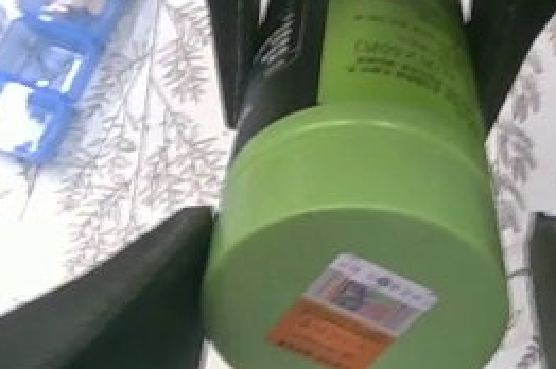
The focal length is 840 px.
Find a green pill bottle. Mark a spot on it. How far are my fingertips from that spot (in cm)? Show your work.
Where the fingertips would meet: at (372, 231), depth ≈ 14.9 cm
Green pill bottle: at (357, 266), depth ≈ 12.3 cm
Forward = object depth - fingertip depth = 12.3 - 14.9 = -2.6 cm
Right of the fingertips ≈ -0.2 cm
Down from the fingertips ≈ 0.2 cm
Distance = √(forward² + right² + down²) = √((-2.6)² + (-0.2)² + 0.2²) = 2.6 cm
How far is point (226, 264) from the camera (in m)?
0.123
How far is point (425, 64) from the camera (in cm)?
15.1
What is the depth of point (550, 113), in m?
0.368
